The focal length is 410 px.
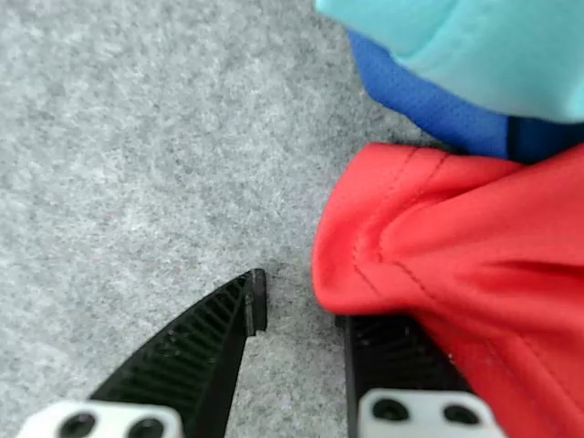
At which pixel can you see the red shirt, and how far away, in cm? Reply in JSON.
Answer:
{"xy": [456, 265], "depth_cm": 9.2}

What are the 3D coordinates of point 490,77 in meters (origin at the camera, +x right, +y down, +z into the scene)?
(0.033, -0.021, 0.065)

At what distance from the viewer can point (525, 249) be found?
0.288 ft

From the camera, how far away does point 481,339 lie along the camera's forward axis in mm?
103

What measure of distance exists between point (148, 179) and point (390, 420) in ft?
0.281

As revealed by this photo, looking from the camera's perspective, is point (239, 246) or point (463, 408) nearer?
point (463, 408)

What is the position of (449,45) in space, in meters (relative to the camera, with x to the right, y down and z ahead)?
(0.025, -0.025, 0.062)

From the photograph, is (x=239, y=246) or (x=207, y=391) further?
(x=239, y=246)

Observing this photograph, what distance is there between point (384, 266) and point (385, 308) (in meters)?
0.011

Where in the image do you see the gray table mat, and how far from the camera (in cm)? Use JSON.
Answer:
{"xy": [138, 137], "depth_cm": 11.6}

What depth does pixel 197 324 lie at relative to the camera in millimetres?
102

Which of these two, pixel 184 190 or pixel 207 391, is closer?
pixel 207 391

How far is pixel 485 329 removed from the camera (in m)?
0.098

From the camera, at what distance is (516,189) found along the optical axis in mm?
89

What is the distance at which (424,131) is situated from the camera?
4.35 inches

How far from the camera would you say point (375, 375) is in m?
0.085

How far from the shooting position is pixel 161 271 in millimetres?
123

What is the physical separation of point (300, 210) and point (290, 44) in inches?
1.73

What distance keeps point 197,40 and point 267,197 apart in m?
0.045
